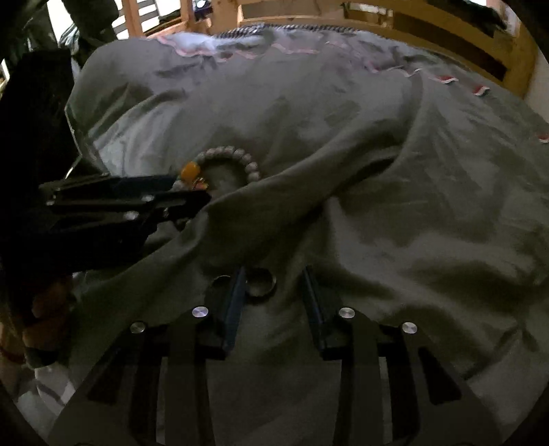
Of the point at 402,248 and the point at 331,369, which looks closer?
the point at 331,369

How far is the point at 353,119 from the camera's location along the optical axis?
0.446 feet

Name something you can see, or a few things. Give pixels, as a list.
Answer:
- bracelet [226, 161]

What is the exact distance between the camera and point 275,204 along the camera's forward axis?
0.389 ft

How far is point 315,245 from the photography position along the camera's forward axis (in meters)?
0.127

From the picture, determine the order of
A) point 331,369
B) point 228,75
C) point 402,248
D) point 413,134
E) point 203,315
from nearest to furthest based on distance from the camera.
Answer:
point 203,315 < point 331,369 < point 402,248 < point 413,134 < point 228,75

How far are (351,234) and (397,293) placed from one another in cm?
4.9

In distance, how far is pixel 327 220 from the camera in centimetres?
13.2

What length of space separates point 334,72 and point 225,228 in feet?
0.677

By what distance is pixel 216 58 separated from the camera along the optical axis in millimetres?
285

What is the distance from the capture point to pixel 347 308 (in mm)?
77

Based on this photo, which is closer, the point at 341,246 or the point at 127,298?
the point at 127,298

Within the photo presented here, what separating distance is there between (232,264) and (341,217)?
0.077m

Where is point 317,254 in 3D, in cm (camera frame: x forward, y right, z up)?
(12.3, 2.5, -1.9)

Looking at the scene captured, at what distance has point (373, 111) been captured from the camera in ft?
0.455

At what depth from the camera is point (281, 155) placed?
0.492 feet

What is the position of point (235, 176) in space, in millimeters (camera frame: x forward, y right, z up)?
(151, -29, 33)

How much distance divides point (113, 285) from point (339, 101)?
22.0 cm
